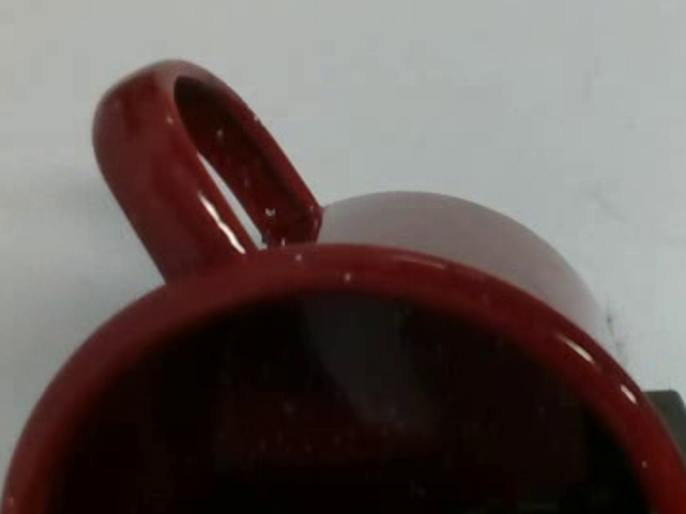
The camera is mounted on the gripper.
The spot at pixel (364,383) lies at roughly 222 millimeters from the camera.
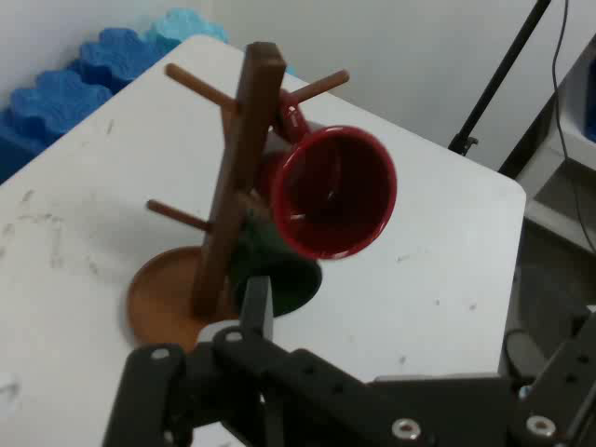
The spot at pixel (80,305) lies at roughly 544 millimeters from the camera.
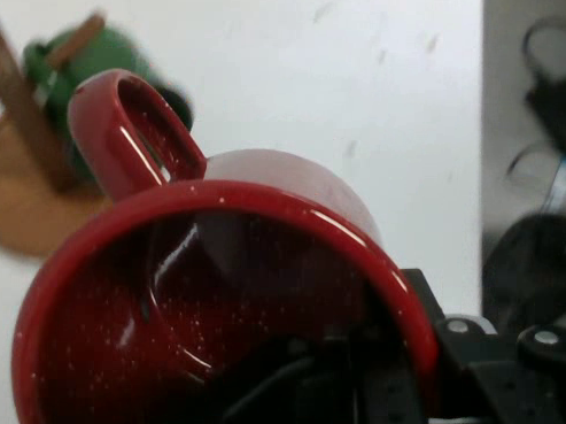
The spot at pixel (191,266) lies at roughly 217 millimeters from the camera.
